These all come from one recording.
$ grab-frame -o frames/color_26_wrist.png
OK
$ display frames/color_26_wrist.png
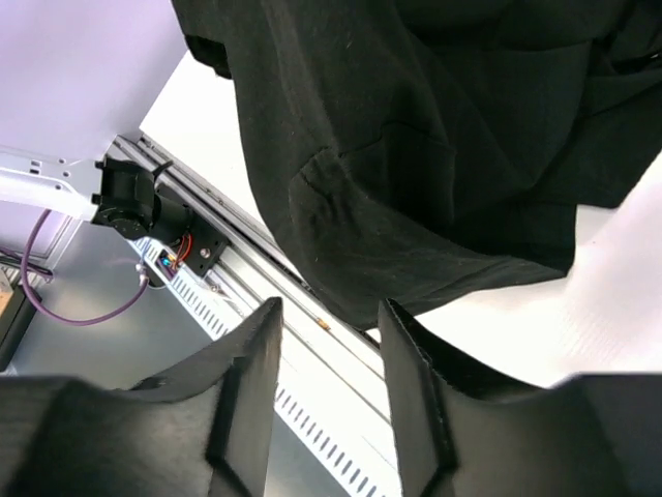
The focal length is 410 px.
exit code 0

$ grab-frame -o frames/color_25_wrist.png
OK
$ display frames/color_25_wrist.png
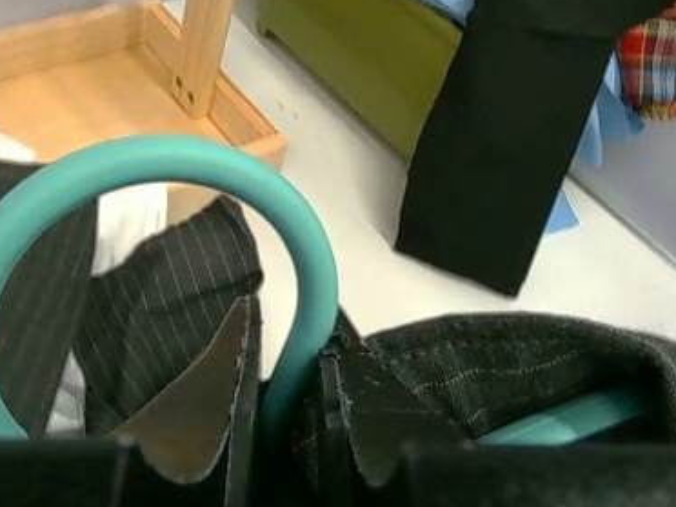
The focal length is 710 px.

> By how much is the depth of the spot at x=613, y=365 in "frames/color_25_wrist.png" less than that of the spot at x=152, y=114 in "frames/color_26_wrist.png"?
60.0 centimeters
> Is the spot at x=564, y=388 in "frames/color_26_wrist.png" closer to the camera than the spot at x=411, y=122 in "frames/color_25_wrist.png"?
Yes
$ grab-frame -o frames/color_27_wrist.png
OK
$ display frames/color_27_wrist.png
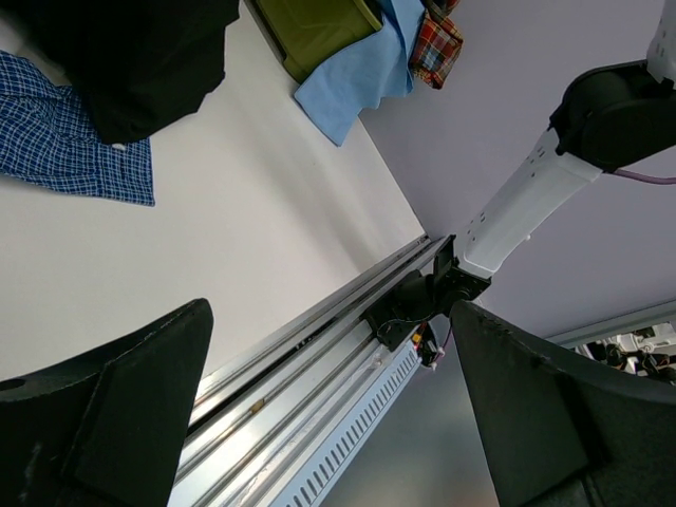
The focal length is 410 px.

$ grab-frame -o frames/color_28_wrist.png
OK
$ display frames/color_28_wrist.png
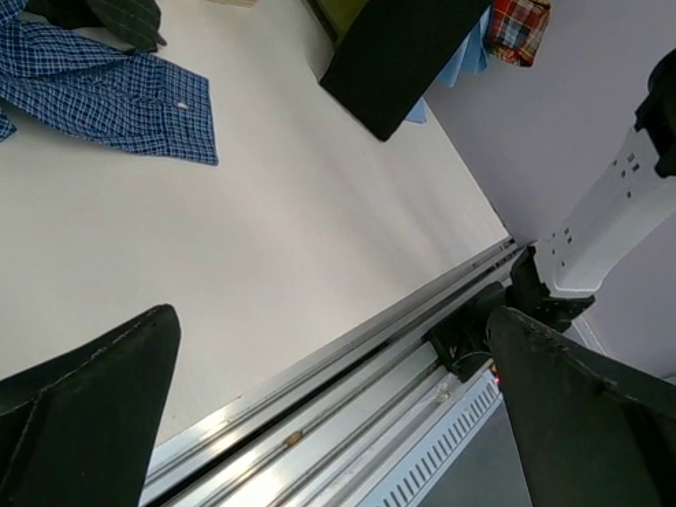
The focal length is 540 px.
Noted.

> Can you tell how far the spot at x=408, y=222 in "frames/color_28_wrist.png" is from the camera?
68.6 centimeters
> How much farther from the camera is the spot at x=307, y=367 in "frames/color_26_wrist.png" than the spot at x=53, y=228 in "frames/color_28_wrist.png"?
8.3 centimeters
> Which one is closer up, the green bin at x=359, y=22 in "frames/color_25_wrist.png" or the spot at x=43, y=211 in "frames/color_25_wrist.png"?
The spot at x=43, y=211 in "frames/color_25_wrist.png"
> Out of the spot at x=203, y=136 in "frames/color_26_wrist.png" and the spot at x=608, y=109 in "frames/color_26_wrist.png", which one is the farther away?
The spot at x=203, y=136 in "frames/color_26_wrist.png"
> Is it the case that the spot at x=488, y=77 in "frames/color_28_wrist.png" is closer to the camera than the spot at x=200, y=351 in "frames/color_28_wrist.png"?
No
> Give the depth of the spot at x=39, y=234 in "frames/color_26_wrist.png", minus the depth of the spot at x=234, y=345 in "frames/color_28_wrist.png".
33.0 centimeters
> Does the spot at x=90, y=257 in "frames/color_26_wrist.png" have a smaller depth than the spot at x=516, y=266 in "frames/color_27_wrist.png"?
Yes
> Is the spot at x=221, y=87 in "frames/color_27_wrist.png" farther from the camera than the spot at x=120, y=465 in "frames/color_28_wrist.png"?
Yes
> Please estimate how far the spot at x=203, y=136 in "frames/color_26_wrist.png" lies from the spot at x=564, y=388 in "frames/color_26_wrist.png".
70.3 centimeters
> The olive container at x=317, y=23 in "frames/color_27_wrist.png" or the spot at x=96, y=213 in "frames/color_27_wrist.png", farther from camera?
The olive container at x=317, y=23 in "frames/color_27_wrist.png"
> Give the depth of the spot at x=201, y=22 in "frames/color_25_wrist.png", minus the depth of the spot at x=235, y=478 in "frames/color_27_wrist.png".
25.6 centimeters
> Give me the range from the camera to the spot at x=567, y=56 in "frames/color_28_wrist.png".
79.7 centimeters
